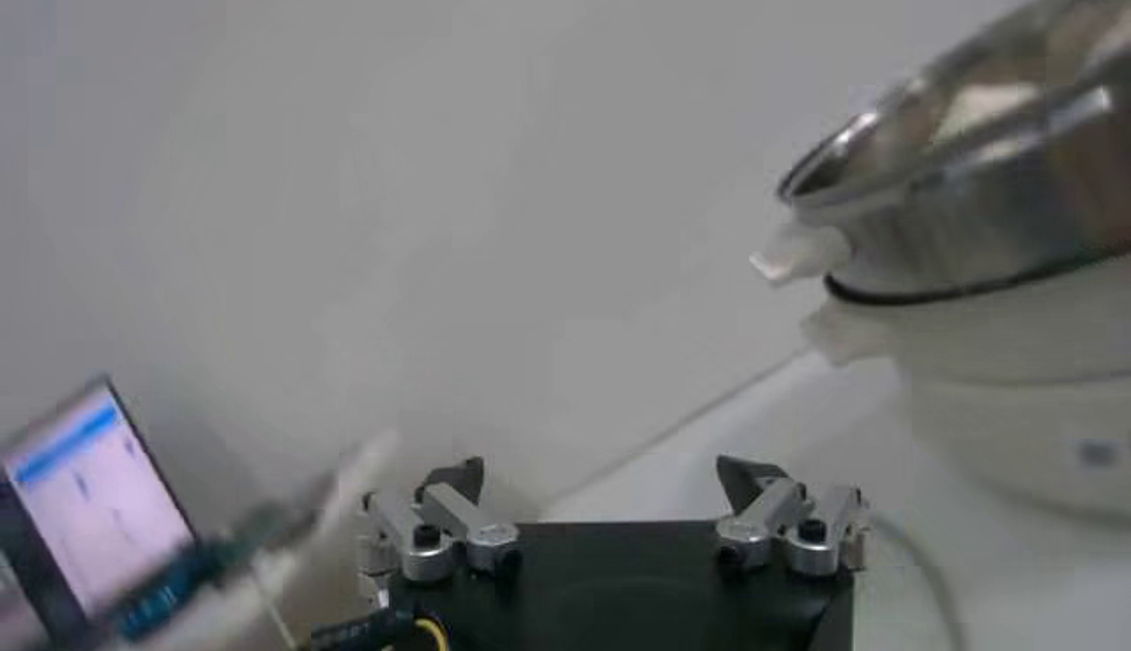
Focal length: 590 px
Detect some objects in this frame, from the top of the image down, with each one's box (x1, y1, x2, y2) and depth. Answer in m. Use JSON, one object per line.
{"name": "stainless steel pot", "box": [753, 0, 1131, 304], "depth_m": 0.229}
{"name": "white electric cooker", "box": [751, 0, 1131, 520], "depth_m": 0.251}
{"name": "laptop", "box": [0, 377, 196, 646], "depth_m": 0.709}

